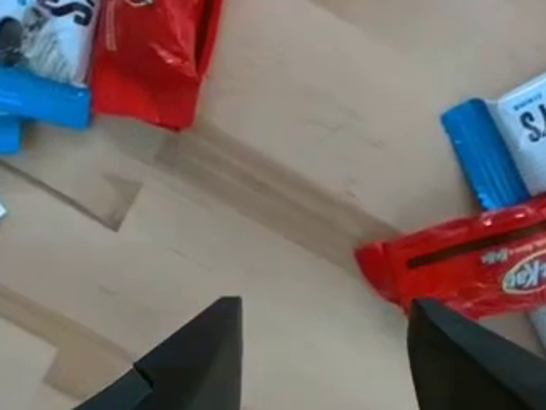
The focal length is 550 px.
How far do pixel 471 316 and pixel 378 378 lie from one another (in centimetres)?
3.7

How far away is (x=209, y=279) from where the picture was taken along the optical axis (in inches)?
6.66

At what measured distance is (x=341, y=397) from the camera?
0.170m

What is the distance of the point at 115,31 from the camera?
14.8 cm

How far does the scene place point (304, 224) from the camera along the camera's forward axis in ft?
0.541

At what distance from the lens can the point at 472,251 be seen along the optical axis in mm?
146

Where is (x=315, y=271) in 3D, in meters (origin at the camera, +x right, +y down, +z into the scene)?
(0.013, 0.020, 0.166)

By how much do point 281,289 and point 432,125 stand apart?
6.7cm

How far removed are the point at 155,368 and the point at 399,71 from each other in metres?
0.117

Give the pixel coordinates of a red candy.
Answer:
(535, 256)

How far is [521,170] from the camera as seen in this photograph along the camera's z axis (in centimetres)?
15.1

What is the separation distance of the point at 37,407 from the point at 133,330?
0.044 metres

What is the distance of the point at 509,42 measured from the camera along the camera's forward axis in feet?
0.509

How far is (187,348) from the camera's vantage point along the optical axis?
0.080 meters

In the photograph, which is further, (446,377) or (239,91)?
(239,91)

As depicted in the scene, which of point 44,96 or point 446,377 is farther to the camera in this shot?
point 44,96

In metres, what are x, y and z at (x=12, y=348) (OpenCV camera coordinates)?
(-0.085, 0.047, 0.176)
